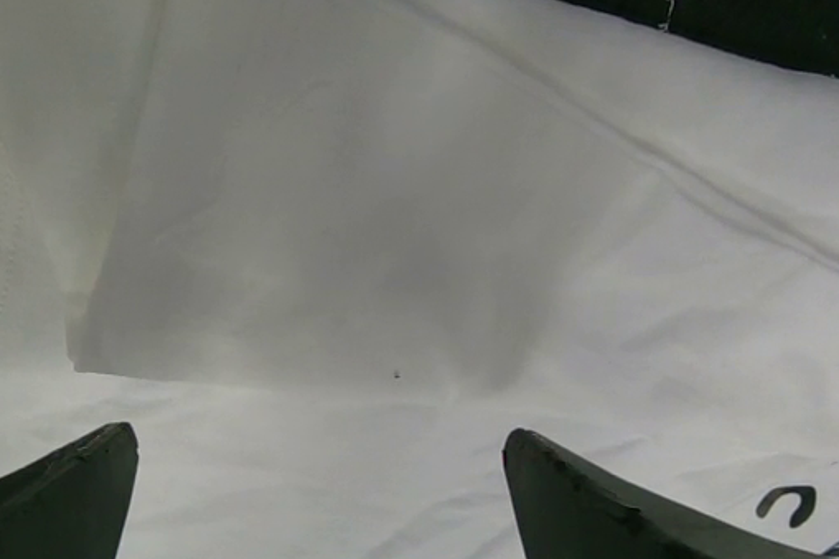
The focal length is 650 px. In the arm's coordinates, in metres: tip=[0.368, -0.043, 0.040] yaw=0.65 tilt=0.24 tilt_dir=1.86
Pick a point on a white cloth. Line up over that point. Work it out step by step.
White cloth: pixel (257, 190)
Going straight down, the gripper lands at: (313, 372)
Offset right in the picture ~ -0.012 m
Offset up in the picture ~ 0.050 m
Picture right, in the arm's axes = (cos(yaw), sin(yaw)) = (cos(0.65), sin(0.65)) = (0.796, 0.605)
Picture up, in the arm's axes = (-sin(yaw), cos(yaw)) = (-0.605, 0.796)
Move = offset right * picture right + offset up * picture up = -0.012 * (0.796, 0.605) + 0.050 * (-0.605, 0.796) = (-0.040, 0.033) m
New position = tip + move = (0.368, -0.043) + (-0.040, 0.033) = (0.328, -0.010) m
Length of the move = sqrt((-0.040)**2 + 0.033**2) = 0.052 m
Lined up to begin with (within 0.02 m)? 0.052 >= 0.02, so no
